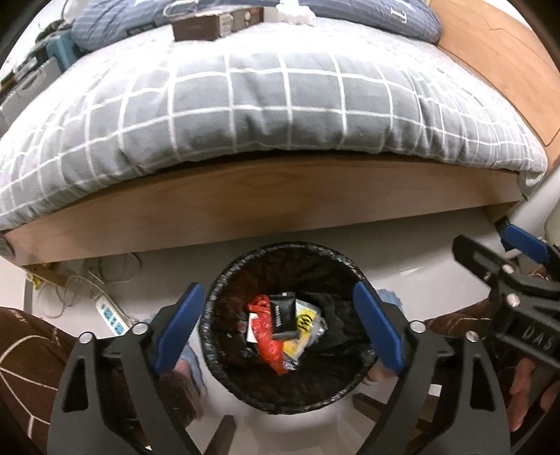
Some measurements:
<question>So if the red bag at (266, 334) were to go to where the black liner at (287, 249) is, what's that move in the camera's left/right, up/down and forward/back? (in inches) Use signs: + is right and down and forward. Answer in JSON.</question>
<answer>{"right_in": 1.5, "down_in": -7.3, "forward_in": -2.4}</answer>
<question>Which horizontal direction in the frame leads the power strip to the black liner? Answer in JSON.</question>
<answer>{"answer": "right"}</answer>
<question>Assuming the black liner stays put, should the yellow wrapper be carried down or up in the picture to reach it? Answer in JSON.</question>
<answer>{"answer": "up"}</answer>
